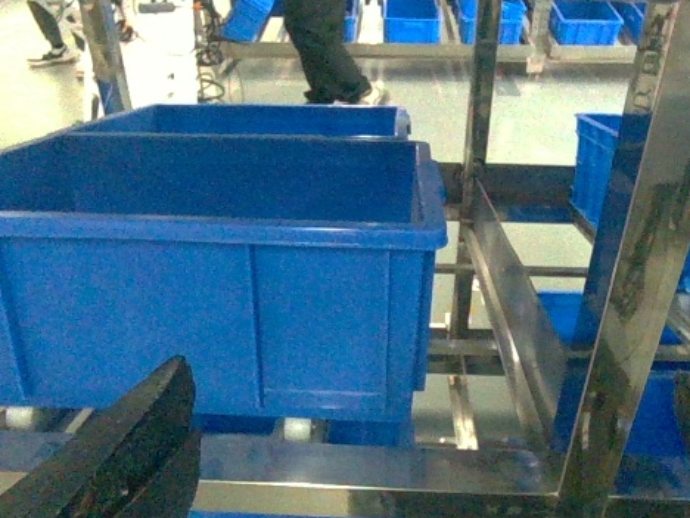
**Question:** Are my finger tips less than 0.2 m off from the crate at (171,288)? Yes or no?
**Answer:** No.

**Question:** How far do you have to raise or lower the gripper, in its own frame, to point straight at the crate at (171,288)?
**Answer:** Down by 0.189 m.

